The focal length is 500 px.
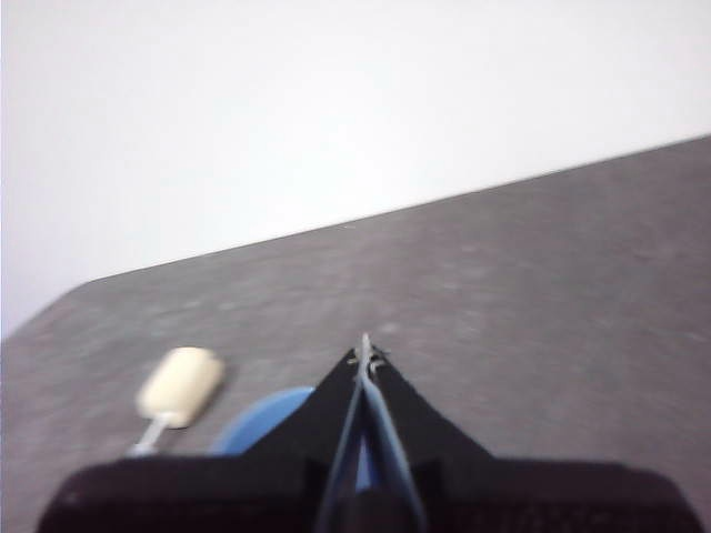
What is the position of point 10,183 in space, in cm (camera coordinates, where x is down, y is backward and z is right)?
(-14.4, -88.9, -62.7)

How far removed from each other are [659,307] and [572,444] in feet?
0.508

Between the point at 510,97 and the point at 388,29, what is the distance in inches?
7.33

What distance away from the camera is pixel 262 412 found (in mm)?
297

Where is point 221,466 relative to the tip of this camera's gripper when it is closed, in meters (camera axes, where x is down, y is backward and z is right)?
(-0.003, 0.077, -0.016)

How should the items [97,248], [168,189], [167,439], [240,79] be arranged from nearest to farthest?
1. [167,439]
2. [240,79]
3. [168,189]
4. [97,248]

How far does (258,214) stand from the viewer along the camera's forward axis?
842mm

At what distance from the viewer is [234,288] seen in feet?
2.432

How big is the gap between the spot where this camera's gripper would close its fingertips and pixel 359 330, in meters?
0.397

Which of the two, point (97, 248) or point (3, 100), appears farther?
point (97, 248)

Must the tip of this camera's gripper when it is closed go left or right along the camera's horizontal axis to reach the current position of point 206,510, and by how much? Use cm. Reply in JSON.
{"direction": "left", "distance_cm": 1.7}

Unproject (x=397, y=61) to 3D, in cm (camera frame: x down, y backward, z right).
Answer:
(-27.5, -67.9, 4.4)

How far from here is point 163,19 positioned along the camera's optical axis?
707 mm

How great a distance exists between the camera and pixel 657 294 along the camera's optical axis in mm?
419

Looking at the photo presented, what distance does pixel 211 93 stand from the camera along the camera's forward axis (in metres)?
0.748

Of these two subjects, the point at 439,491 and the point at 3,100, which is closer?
the point at 439,491

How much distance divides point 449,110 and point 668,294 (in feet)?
1.302

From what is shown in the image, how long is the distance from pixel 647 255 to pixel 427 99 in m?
0.364

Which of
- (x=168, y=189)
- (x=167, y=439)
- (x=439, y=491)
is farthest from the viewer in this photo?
(x=168, y=189)

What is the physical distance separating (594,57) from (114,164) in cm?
74.1

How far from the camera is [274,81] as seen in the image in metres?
0.721

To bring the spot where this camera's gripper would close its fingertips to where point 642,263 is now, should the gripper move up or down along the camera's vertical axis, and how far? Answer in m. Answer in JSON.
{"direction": "up", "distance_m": 0.027}

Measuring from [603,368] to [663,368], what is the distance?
0.038 m

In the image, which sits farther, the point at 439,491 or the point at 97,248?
the point at 97,248

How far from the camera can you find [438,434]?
8.7 cm

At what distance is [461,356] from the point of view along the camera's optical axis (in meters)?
0.436

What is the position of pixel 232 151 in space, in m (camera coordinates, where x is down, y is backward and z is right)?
(-0.179, -0.789, -0.207)
